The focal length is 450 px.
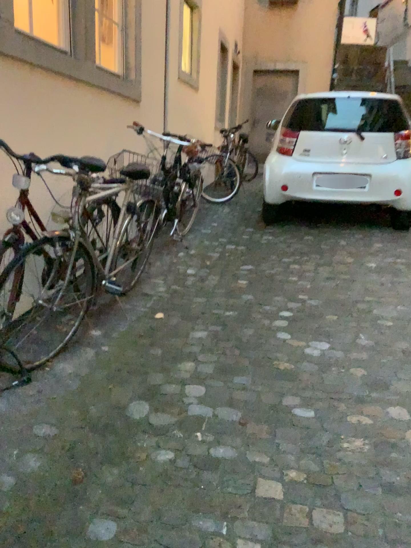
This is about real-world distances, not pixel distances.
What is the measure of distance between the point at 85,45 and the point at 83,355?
214cm

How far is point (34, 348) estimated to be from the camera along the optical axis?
2.37 meters

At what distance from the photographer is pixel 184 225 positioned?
184 inches

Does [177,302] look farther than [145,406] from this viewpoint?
Yes

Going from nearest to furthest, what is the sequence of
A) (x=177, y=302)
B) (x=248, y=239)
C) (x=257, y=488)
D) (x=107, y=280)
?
1. (x=257, y=488)
2. (x=107, y=280)
3. (x=177, y=302)
4. (x=248, y=239)

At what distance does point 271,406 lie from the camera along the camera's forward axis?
199cm

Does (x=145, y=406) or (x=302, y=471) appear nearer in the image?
(x=302, y=471)

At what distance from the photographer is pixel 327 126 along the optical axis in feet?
16.2

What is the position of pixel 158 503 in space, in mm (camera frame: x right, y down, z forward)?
(-151, 768, 1484)

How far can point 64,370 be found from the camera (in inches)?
87.3

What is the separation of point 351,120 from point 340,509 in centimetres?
421

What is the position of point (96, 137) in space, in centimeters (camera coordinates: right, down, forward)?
(-78, -94, 328)

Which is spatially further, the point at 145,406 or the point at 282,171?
the point at 282,171

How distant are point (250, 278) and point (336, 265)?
83 centimetres

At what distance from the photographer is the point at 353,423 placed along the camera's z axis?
6.13ft

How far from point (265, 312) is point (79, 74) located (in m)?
1.95

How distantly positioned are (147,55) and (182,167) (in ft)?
3.48

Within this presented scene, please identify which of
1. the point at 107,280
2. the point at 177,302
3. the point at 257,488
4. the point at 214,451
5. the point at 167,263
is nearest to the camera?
the point at 257,488

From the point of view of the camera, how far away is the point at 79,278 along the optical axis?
248cm

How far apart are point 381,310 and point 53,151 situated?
7.41 feet

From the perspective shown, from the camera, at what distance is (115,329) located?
2666 millimetres

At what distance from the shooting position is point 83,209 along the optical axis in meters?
2.68

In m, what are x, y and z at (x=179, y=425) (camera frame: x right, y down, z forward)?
(-0.10, 0.64, 1.86)
